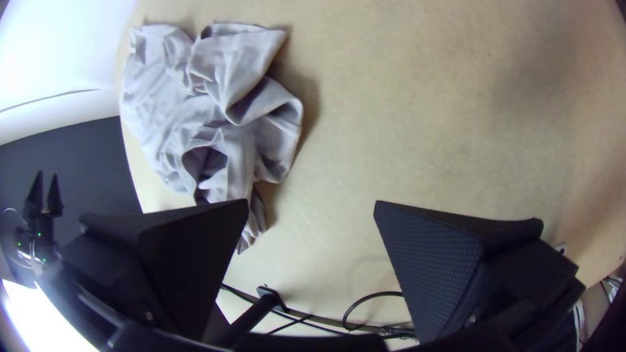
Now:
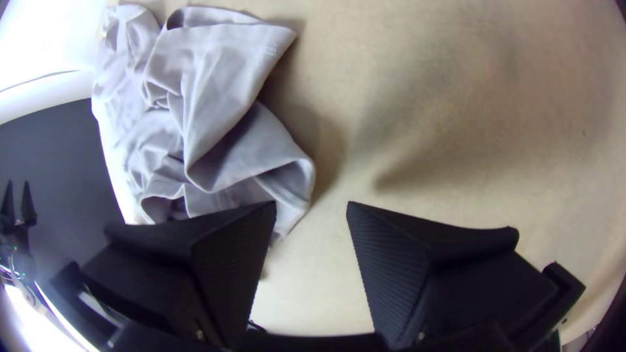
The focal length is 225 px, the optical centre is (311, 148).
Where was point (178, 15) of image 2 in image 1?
[208, 30]
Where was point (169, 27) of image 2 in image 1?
[202, 37]
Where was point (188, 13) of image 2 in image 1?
[215, 28]
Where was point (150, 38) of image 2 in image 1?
[185, 47]
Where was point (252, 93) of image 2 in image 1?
[264, 67]
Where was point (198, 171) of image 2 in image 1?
[231, 115]
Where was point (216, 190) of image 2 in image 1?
[243, 123]
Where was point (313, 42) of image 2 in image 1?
[298, 37]
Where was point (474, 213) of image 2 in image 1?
[412, 123]
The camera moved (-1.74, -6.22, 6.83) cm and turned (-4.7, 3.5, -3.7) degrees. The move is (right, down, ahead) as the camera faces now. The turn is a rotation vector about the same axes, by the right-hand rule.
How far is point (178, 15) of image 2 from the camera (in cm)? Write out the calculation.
Same point in image 1: (208, 30)
Lens distortion: too large to triangulate
Depth ~ 14.9 cm
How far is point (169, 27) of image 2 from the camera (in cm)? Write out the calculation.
Same point in image 1: (202, 37)
Lens distortion: too large to triangulate
Depth ~ 15.1 cm
